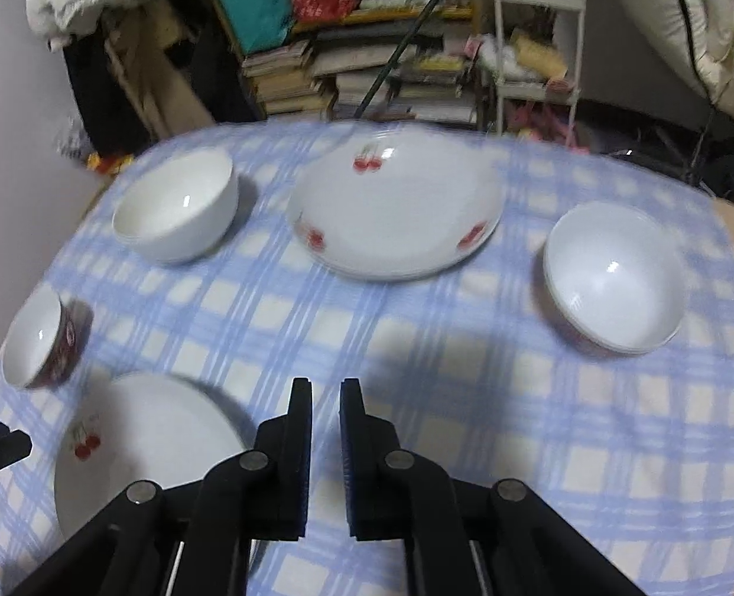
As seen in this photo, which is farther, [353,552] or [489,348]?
[489,348]

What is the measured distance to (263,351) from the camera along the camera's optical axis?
0.263m

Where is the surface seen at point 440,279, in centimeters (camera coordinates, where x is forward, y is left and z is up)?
(27.1, -5.6, 1.4)

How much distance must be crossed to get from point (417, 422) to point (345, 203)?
209 millimetres

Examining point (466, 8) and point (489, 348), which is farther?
point (466, 8)

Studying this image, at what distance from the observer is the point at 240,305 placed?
282mm

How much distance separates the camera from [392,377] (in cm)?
23.8

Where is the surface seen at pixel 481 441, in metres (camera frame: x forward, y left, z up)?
(0.209, -0.073, -0.089)

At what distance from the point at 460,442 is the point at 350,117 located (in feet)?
3.324

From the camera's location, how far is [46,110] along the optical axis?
722 millimetres

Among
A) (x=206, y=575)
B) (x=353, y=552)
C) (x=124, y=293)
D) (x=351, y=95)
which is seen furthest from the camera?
(x=351, y=95)

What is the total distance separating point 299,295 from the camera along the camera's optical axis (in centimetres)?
28.4

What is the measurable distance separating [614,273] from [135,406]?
38.9 cm

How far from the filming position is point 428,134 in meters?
0.341

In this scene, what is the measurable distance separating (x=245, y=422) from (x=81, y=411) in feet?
0.469

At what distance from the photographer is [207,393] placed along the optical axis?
0.250 m

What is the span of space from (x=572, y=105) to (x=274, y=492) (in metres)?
0.892

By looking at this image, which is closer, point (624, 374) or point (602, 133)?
point (624, 374)

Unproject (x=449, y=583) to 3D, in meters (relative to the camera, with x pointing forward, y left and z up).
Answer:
(0.045, -0.015, -0.047)

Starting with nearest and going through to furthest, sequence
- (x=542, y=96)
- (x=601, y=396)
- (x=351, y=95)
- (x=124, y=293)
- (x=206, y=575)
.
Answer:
(x=206, y=575), (x=601, y=396), (x=124, y=293), (x=542, y=96), (x=351, y=95)

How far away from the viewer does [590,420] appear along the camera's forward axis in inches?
7.79

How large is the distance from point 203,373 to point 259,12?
3.015 feet

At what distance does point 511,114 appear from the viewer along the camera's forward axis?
2.938 ft
